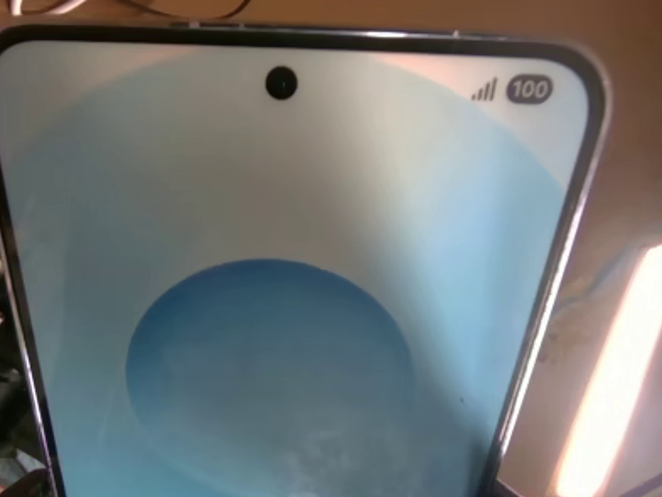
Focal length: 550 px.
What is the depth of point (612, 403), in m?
2.248
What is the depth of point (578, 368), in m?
2.711
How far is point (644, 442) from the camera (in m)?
2.520
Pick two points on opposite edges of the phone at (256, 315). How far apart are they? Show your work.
Actual size ≈ 7.0 cm
Edges: (16, 315), (546, 315)
Size in pixels = 546 - 16 = 530 px
